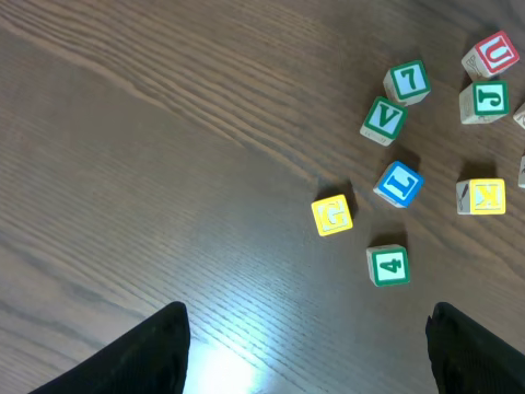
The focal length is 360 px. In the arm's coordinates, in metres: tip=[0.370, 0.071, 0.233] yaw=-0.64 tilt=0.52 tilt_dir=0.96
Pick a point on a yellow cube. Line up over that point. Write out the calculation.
Yellow cube: at (330, 209)
Spot straight below the gripper: (306, 249)
Gap right in the image ~ 0.020 m
Gap up in the image ~ 0.037 m
Image right, in the arm's axes = (cos(yaw), sin(yaw)) = (cos(-0.64), sin(-0.64)) = (0.802, -0.597)
Image up, in the arm's axes = (-sin(yaw), cos(yaw)) = (0.597, 0.802)
Move = gap right * image right + gap up * image up = 0.020 * (0.802, -0.597) + 0.037 * (0.597, 0.802) = (0.038, 0.018) m
New position = tip + move = (0.370, 0.071) + (0.038, 0.018) = (0.408, 0.089) m
Distance to move = sqrt(0.038**2 + 0.018**2) = 0.042 m
Already lined up (within 0.02 m)? 0.042 >= 0.02, so no
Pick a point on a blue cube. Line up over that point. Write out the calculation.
Blue cube: at (401, 182)
Spot straight below the gripper: (306, 249)
Gap right in the image ~ 0.081 m
Gap up in the image ~ 0.062 m
Image right, in the arm's axes = (cos(yaw), sin(yaw)) = (cos(-0.64), sin(-0.64)) = (0.802, -0.597)
Image up, in the arm's axes = (-sin(yaw), cos(yaw)) = (0.597, 0.802)
Move = gap right * image right + gap up * image up = 0.081 * (0.802, -0.597) + 0.062 * (0.597, 0.802) = (0.102, 0.001) m
New position = tip + move = (0.370, 0.071) + (0.102, 0.001) = (0.472, 0.072) m
Distance to move = sqrt(0.102**2 + 0.001**2) = 0.102 m
Already lined up (within 0.02 m)? 0.102 >= 0.02, so no
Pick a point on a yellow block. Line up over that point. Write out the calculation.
Yellow block: at (489, 204)
Spot straight below the gripper: (306, 249)
Gap right in the image ~ 0.156 m
Gap up in the image ~ 0.044 m
Image right, in the arm's axes = (cos(yaw), sin(yaw)) = (cos(-0.64), sin(-0.64)) = (0.802, -0.597)
Image up, in the arm's axes = (-sin(yaw), cos(yaw)) = (0.597, 0.802)
Move = gap right * image right + gap up * image up = 0.156 * (0.802, -0.597) + 0.044 * (0.597, 0.802) = (0.151, -0.058) m
New position = tip + move = (0.370, 0.071) + (0.151, -0.058) = (0.521, 0.013) m
Distance to move = sqrt(0.151**2 + (-0.058)**2) = 0.162 m
Already lined up (within 0.02 m)? 0.162 >= 0.02, so no
